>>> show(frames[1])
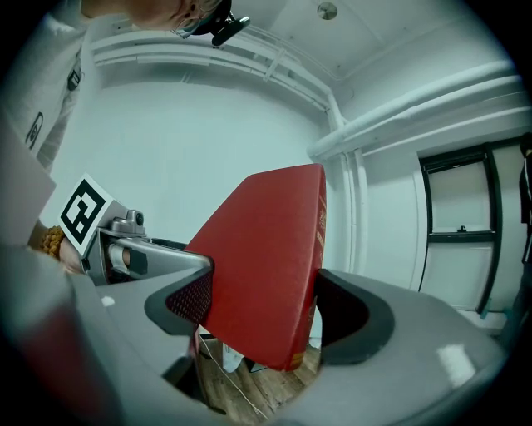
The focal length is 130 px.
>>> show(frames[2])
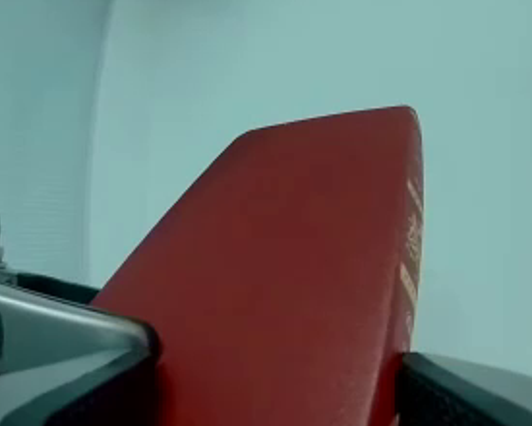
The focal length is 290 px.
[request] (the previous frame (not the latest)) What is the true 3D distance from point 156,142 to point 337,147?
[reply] approx. 1.74 meters
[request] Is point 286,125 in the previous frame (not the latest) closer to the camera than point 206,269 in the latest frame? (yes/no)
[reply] no
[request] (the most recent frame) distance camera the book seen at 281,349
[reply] approx. 0.09 meters
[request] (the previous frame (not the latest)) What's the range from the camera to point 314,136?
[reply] approx. 1.52 meters
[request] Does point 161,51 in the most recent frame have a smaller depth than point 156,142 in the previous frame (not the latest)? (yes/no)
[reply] no
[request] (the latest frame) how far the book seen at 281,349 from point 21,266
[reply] approx. 1.18 meters
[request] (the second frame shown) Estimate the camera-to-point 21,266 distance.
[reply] approx. 0.87 meters
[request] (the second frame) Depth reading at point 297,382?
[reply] approx. 0.08 meters
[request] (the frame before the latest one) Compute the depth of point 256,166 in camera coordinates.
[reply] approx. 1.13 meters
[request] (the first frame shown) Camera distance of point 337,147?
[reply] approx. 1.21 meters
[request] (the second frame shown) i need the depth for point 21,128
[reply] approx. 0.85 meters
